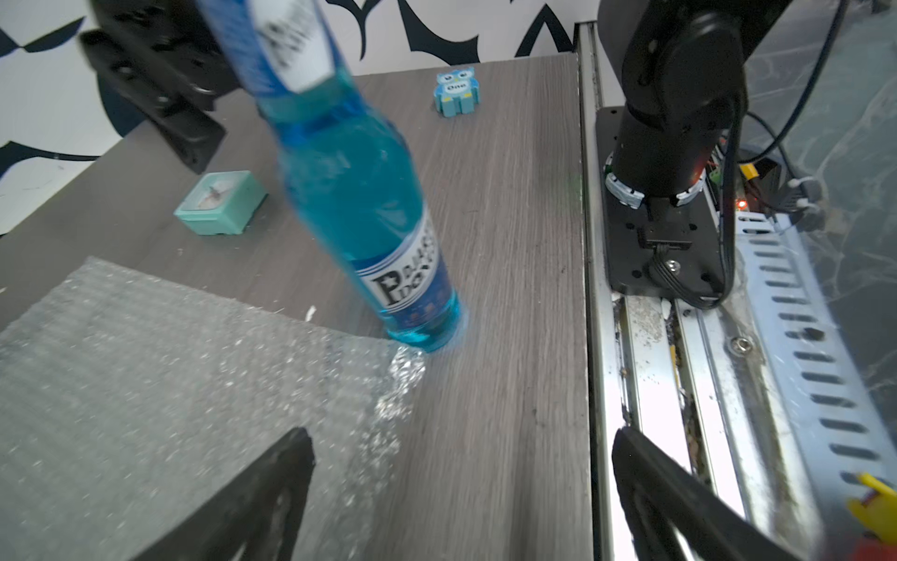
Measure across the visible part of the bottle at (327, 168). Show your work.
Real size ≈ 4.9 cm
Edges: (285, 189), (400, 135)
Size in the image = √((400 - 285)² + (189 - 135)²) = 127 px
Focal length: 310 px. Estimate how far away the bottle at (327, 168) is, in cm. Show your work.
Depth = focal length · real size / size in the image = 310 · 4.9 / 127 = 12.0 cm
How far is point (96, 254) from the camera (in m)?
0.35
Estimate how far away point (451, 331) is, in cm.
21.9
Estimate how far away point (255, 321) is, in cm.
25.9
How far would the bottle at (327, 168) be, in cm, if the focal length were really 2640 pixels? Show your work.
Depth = focal length · real size / size in the image = 2640 · 4.9 / 127 = 101.9 cm
